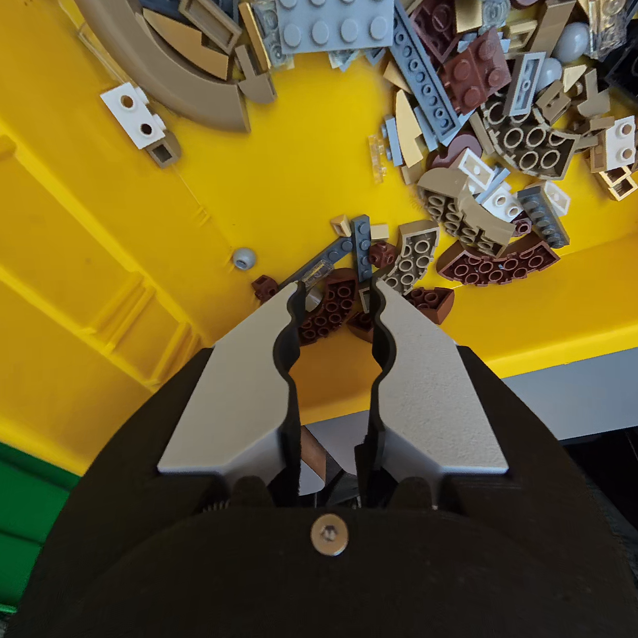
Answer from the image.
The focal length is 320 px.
From this vantage point, how far off is the spot at pixel (201,280)? Use a full sentence.
In this image, the depth of the spot at pixel (201,280) is roughly 130 millimetres.

I'm wondering how far the spot at pixel (49,223) is from the spot at pixel (201,280). Reply in plain English.
Straight-line distance, the spot at pixel (201,280) to the spot at pixel (49,223): 51 millimetres.

Estimate the true distance between the spot at pixel (232,449) and the spot at pixel (147,423). Use a full sentence.
In the real scene, the spot at pixel (232,449) and the spot at pixel (147,423) are separated by 22 millimetres, point to point.

Taking depth into account, what's the distance between the spot at pixel (283,254) and the spot at pixel (606,508)? Use a full sentence.
Measured in 3D, the distance from the spot at pixel (283,254) to the spot at pixel (606,508) is 648 millimetres.

I'd like the distance from the camera to the spot at pixel (283,254). Use a full sentence.
The camera sees the spot at pixel (283,254) at a depth of 154 millimetres.

